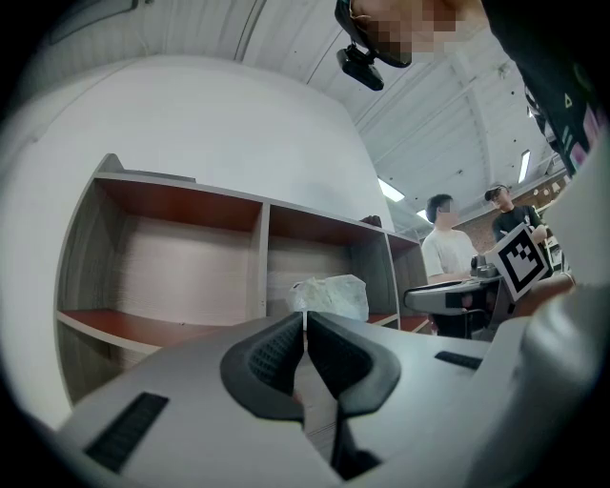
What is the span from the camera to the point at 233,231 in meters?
0.294

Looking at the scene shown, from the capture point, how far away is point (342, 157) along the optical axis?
2.112 feet

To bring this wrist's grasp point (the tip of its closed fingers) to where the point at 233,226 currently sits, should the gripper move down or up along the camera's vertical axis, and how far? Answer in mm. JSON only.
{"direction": "up", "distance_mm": 88}

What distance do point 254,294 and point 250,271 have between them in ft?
0.202

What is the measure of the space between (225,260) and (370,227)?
1.073 feet

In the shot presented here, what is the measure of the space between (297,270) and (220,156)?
37.3 cm

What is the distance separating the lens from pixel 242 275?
27.6cm

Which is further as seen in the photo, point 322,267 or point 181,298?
point 322,267

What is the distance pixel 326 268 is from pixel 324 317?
0.991ft

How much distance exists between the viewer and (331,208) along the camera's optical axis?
47.0 centimetres

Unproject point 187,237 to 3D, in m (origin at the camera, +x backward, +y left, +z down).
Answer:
(-0.242, 0.237, -0.010)

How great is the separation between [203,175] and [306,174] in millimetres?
313

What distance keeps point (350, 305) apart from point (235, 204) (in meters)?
0.268

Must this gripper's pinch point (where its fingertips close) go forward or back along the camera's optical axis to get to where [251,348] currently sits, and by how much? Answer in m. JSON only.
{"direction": "back", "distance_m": 0.055}

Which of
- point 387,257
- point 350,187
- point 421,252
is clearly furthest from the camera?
point 350,187

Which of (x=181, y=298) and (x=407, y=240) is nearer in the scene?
(x=181, y=298)

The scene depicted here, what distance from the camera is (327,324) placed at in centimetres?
8.3

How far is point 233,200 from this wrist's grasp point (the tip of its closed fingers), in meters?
0.186

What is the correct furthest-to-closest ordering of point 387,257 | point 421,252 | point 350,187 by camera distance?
point 350,187, point 421,252, point 387,257

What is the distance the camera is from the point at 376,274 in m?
0.353

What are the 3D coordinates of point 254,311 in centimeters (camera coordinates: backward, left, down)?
(-18.2, 7.1, 9.5)

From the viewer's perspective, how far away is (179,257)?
0.738ft

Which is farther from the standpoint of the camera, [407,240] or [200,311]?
[407,240]

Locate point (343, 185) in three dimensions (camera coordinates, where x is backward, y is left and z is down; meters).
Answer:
(-0.556, -0.157, -0.237)

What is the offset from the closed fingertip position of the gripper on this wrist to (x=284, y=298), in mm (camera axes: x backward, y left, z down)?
(-197, 54, 72)

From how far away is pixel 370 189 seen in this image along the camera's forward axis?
0.675 m

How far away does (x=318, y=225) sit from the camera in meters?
0.294
